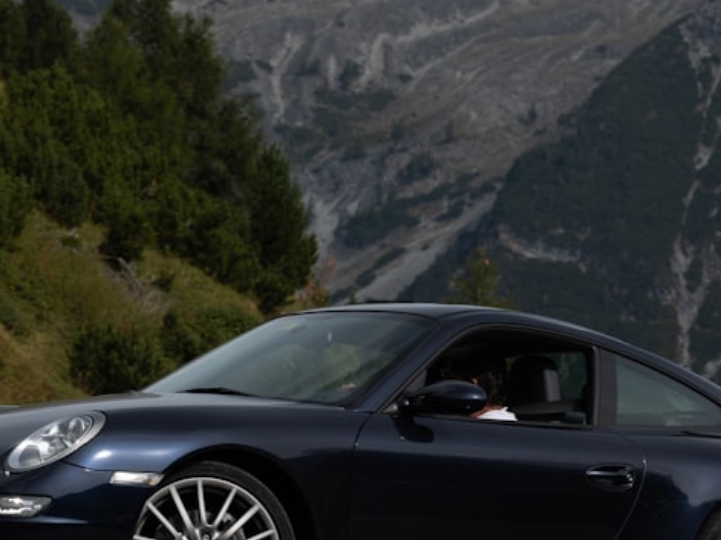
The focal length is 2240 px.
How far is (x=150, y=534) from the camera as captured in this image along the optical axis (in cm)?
793

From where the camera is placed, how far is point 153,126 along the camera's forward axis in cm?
6284

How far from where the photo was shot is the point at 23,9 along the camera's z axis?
230ft

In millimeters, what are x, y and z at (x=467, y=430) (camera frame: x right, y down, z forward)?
(416, 625, 8717)

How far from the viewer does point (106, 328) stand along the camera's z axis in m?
38.6

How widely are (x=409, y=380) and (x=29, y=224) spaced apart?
3474cm

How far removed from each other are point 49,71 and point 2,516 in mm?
43599

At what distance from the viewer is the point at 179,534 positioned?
7923mm

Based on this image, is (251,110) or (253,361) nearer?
(253,361)

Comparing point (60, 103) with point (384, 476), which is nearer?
point (384, 476)

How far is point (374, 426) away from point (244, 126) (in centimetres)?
6449

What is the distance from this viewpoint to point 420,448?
8.52m

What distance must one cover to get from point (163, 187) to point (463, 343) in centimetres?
4081

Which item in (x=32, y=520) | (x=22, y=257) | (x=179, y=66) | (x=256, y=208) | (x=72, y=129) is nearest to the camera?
(x=32, y=520)

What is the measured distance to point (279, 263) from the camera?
188 feet

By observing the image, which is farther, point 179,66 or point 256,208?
point 179,66

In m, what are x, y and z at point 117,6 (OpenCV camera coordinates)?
(-8.10, -8.76, 74.69)

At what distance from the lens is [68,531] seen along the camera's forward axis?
7.76m

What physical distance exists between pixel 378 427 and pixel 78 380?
98.3ft

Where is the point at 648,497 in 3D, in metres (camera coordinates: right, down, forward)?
(1.15, 0.91, 9.00)

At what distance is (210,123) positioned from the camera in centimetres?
7260

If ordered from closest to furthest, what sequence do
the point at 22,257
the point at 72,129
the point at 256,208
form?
the point at 22,257
the point at 72,129
the point at 256,208

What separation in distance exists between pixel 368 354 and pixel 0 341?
87.7 ft
